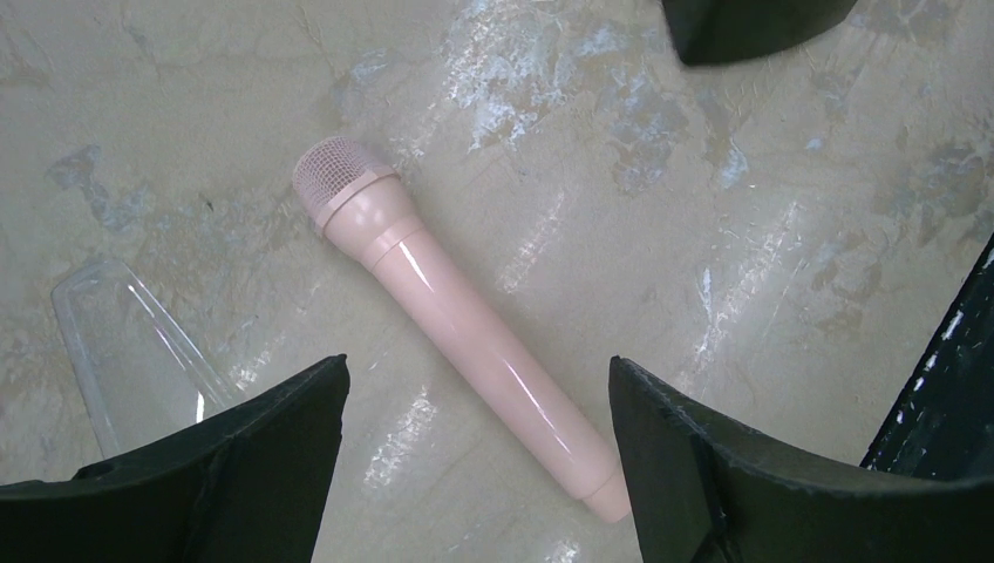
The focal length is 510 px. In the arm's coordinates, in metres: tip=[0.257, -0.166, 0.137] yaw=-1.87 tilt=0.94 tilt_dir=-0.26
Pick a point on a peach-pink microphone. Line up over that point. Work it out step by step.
Peach-pink microphone: pixel (353, 194)
Going straight down, the gripper lands at: (496, 355)
Error right in the image ≈ -0.064 m
Error up in the image ≈ 0.073 m
Image right, in the arm's axes = (cos(yaw), sin(yaw)) = (cos(-1.87), sin(-1.87)) = (-0.295, -0.956)
Image up, in the arm's axes = (-sin(yaw), cos(yaw)) = (0.956, -0.295)
Move = error right × image right + error up × image up = -0.064 × (-0.295, -0.956) + 0.073 × (0.956, -0.295) = (0.089, 0.040) m
New position = tip + move = (0.257, -0.166) + (0.089, 0.040) = (0.346, -0.126) m
Distance to move = √(0.089² + 0.040²) = 0.098 m
Lined up before moving (within 0.02 m)? 0.098 ≥ 0.02, so no
